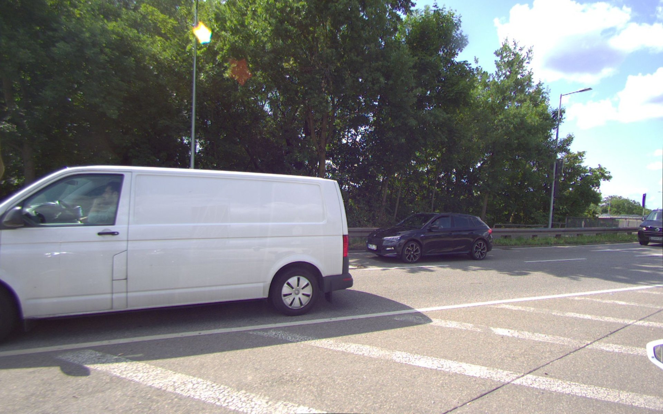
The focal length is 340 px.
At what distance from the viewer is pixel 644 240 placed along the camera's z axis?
18559 mm

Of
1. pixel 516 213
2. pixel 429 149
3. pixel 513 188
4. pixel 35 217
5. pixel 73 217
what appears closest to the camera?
pixel 35 217

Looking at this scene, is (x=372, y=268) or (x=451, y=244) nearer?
(x=372, y=268)

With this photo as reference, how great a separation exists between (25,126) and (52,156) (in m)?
1.41

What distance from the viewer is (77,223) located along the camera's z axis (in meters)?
3.76

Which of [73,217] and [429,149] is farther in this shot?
[429,149]

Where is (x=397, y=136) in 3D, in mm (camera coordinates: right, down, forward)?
(2549, -2813, 13559)

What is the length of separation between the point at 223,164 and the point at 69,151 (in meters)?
5.86

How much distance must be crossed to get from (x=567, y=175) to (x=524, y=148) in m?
9.35

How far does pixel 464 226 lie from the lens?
1073cm

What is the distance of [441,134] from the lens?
45.9 ft

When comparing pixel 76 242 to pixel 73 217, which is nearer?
pixel 76 242

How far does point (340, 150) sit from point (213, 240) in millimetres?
15186

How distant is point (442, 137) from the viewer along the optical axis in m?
14.0

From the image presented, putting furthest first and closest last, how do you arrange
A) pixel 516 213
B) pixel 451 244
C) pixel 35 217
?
pixel 516 213 → pixel 451 244 → pixel 35 217

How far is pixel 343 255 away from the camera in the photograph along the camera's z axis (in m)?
4.97

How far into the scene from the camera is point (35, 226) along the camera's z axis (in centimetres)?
361

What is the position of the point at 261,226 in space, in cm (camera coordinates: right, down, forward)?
(-95, 22, 450)

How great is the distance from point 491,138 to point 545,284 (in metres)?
11.5

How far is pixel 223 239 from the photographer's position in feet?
14.1

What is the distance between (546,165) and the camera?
18894 millimetres

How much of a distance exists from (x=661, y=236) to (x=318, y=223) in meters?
21.2

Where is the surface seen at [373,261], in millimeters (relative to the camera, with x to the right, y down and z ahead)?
(1119, 1414, 9645)
